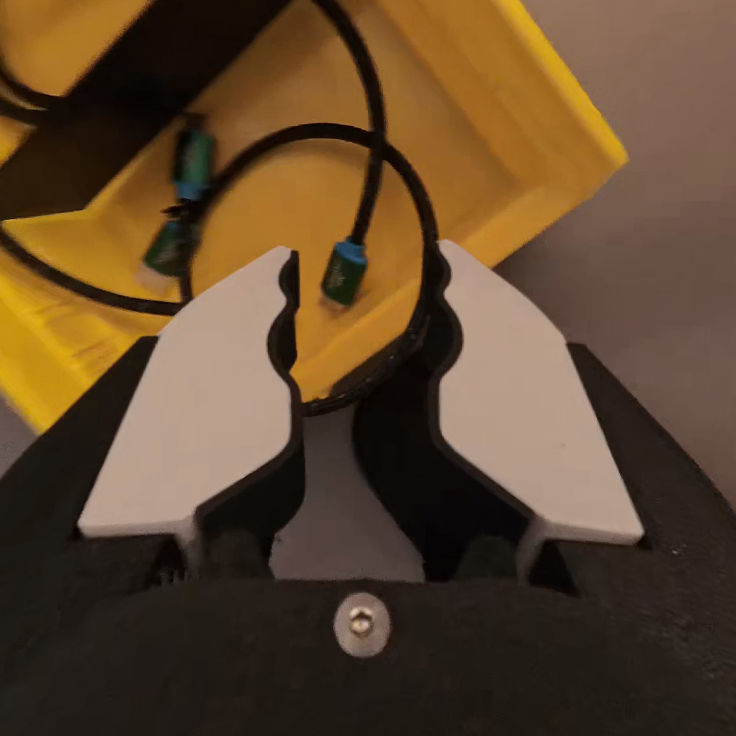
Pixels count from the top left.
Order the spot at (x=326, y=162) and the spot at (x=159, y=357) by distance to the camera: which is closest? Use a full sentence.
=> Measured from the camera, the closer of the spot at (x=326, y=162) and the spot at (x=159, y=357) is the spot at (x=159, y=357).
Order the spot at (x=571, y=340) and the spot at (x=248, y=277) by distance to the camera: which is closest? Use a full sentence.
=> Measured from the camera, the closer of the spot at (x=571, y=340) and the spot at (x=248, y=277) is the spot at (x=248, y=277).
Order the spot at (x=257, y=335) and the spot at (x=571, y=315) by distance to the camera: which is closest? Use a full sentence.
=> Measured from the camera, the closer of the spot at (x=257, y=335) and the spot at (x=571, y=315) is the spot at (x=257, y=335).
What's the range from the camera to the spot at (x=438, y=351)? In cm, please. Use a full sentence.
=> The z-distance from the camera to the spot at (x=438, y=351) is 10.6 cm.
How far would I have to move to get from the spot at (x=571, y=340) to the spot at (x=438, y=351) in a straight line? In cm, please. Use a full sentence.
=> Taking depth into account, the spot at (x=571, y=340) and the spot at (x=438, y=351) are 17.1 cm apart.
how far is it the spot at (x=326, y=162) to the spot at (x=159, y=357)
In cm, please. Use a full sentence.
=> Measured point to point, the spot at (x=326, y=162) and the spot at (x=159, y=357) are 17.4 cm apart.
